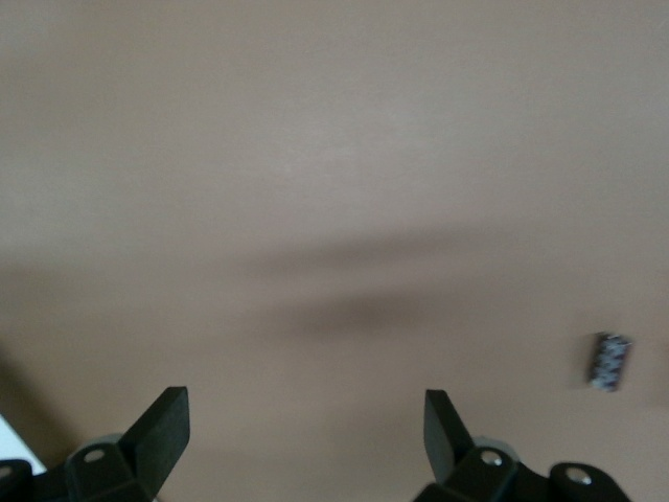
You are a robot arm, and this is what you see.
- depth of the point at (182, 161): 46.6 centimeters.
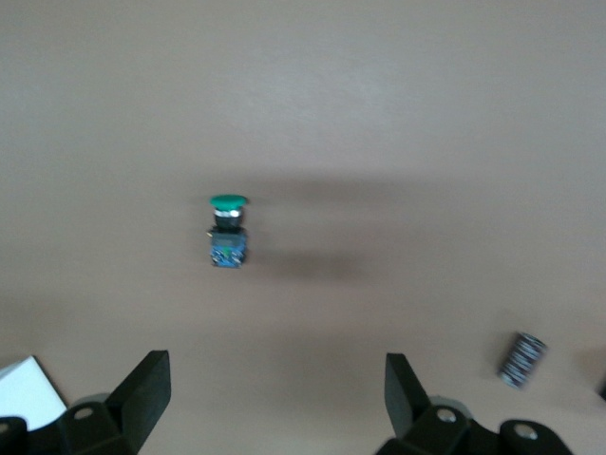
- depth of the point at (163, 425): 50.6 centimeters.
